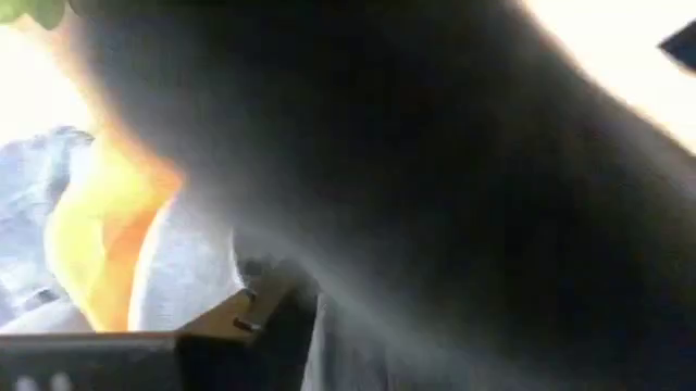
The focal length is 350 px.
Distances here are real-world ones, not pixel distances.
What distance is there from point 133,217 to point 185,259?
0.039 metres

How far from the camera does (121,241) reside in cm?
16.3

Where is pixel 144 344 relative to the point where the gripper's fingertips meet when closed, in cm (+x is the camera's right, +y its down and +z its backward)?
(-3.1, -0.4, 7.5)

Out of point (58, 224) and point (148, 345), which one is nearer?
point (148, 345)

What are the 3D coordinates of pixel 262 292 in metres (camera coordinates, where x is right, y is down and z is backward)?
(-0.019, 0.019, -0.071)

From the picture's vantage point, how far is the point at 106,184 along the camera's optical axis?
0.161 meters

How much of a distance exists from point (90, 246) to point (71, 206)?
0.020m

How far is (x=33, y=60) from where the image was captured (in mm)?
263

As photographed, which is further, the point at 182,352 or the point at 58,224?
the point at 58,224

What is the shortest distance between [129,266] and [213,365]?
14.7 centimetres

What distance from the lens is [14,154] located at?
0.265 metres

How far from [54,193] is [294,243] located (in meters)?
0.264

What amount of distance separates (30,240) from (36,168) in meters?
0.053

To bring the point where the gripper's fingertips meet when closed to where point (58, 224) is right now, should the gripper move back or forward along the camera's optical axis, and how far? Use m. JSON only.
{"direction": "forward", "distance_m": 0.050}

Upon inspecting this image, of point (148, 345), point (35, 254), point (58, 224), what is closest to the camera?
point (148, 345)

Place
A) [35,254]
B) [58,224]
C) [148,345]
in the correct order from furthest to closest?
[35,254] > [58,224] > [148,345]

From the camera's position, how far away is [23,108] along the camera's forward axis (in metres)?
0.269

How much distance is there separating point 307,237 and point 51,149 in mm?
272

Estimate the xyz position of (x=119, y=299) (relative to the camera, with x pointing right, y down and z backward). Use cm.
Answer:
(-10.5, 4.6, -15.6)

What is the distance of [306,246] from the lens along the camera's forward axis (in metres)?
0.085

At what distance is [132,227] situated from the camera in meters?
0.164

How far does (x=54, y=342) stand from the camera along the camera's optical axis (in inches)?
1.35

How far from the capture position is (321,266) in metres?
0.085

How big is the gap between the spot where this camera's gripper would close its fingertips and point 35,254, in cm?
28.5

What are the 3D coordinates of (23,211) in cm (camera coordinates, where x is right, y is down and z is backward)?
(-24.4, 1.1, -25.7)
